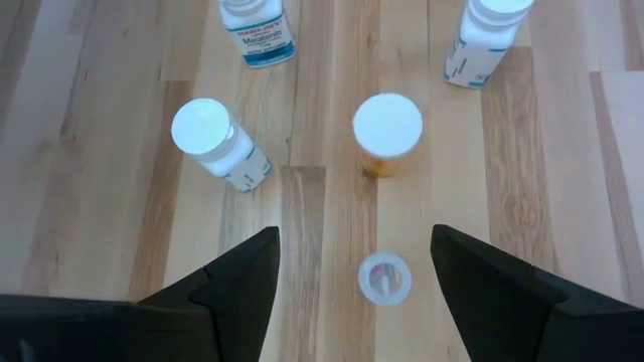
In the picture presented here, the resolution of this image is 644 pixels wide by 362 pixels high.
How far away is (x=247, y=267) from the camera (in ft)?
0.248

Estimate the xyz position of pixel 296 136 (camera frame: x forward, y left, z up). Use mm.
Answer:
(291, 26, 43)

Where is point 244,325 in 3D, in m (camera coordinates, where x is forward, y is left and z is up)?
(0.074, 0.019, -0.032)

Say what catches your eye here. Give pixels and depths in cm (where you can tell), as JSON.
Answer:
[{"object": "orange bottle", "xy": [385, 129], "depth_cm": 21.4}, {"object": "small clear bottle", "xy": [385, 279]}]

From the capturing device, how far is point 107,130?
31.2 cm

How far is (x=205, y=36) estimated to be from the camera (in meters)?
0.326

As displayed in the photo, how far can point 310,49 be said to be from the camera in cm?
31.0

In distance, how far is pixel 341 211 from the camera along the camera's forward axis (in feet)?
0.887

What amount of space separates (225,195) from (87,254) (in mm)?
134

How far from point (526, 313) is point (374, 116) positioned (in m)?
0.170

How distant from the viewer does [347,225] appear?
0.267m

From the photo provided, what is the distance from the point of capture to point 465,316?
0.085 meters

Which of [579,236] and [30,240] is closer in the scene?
[579,236]

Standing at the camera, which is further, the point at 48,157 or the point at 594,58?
the point at 48,157

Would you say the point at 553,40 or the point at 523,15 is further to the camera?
the point at 553,40

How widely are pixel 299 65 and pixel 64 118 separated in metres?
0.240

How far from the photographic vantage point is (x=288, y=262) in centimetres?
26.5

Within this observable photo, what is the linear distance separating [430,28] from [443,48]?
2.4 cm
